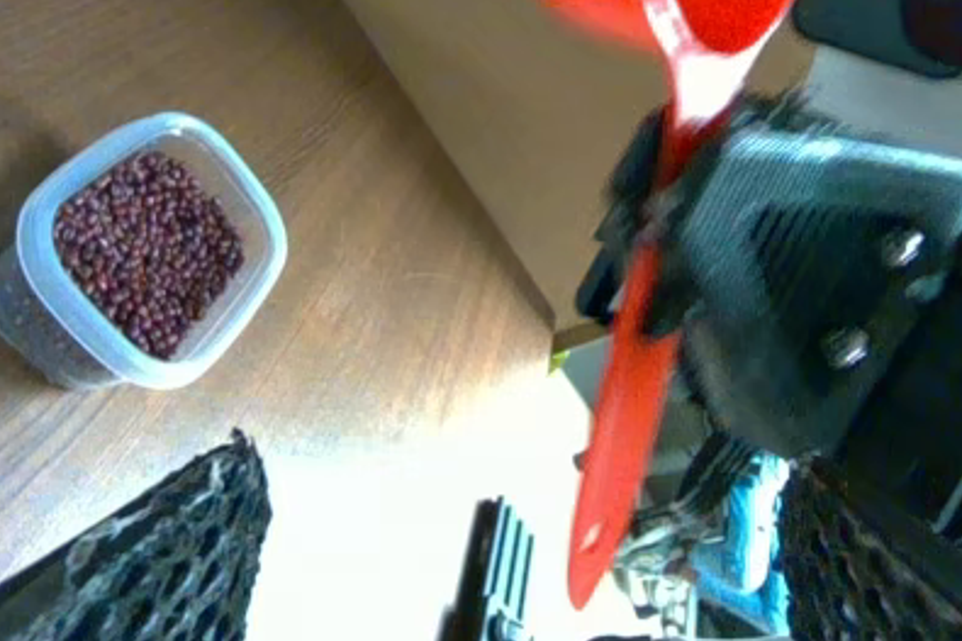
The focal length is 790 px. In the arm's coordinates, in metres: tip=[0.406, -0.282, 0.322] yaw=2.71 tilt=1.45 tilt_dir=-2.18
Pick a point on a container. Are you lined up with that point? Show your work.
Container: pixel (52, 322)
Where the gripper would land, going straight down: left of the picture
Error right in the picture ≈ 0.021 m
Error up in the picture ≈ 0.196 m
Picture right, in the arm's axes = (cos(yaw), sin(yaw)) = (cos(2.71), sin(2.71)) = (-0.908, 0.418)
Picture up, in the arm's axes = (-sin(yaw), cos(yaw)) = (-0.418, -0.908)
Move = error right · picture right + error up · picture up = 0.021 · (-0.908, 0.418) + 0.196 · (-0.418, -0.908) = (-0.101, -0.169) m
New position = tip + move = (0.406, -0.282) + (-0.101, -0.169) = (0.305, -0.451) m
Length of the move = √((-0.101)² + (-0.169)²) = 0.197 m
Lined up (within 0.02 m)? 0.197 ≥ 0.02, so no
